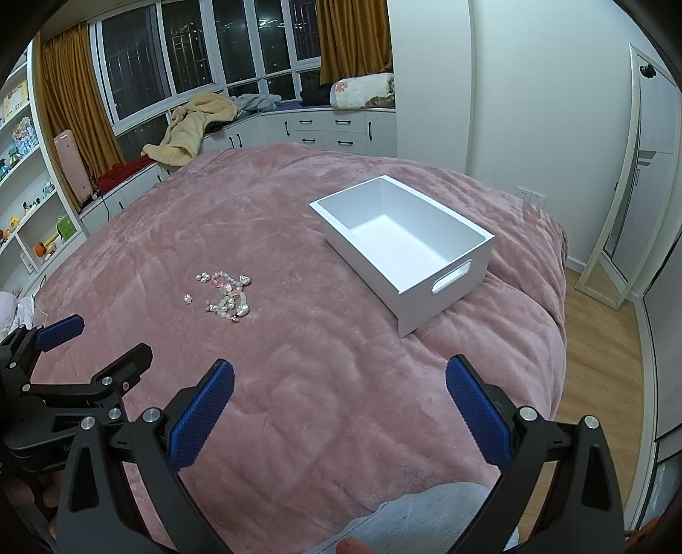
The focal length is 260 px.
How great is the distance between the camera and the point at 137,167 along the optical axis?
4.252ft

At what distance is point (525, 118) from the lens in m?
0.82

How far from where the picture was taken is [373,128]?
60.53 inches

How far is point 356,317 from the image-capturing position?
15.63 inches

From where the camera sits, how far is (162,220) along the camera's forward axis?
2.124 ft

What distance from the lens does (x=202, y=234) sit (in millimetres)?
604

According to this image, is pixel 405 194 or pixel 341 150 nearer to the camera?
pixel 405 194

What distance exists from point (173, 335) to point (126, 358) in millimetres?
362

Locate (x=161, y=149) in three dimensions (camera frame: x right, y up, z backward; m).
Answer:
(-1.292, 0.956, -1.366)

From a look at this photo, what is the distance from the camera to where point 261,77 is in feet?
7.32

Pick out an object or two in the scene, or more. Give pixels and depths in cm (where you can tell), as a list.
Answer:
- leaning mirror [622,179]
- empty white box [405,247]: 50.4 cm
- grey-clad knee [426,520]
- pink blanket [264,239]: 57.2 cm

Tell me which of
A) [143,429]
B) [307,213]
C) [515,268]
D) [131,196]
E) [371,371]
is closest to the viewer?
[143,429]

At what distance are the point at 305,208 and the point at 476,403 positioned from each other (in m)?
0.63

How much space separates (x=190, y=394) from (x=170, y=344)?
422 millimetres

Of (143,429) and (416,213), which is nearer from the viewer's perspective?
(143,429)

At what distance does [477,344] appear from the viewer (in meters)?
0.32

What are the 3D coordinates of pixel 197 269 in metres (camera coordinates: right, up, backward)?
(-0.323, 0.031, -0.528)

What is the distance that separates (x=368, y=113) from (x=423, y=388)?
172.7 centimetres
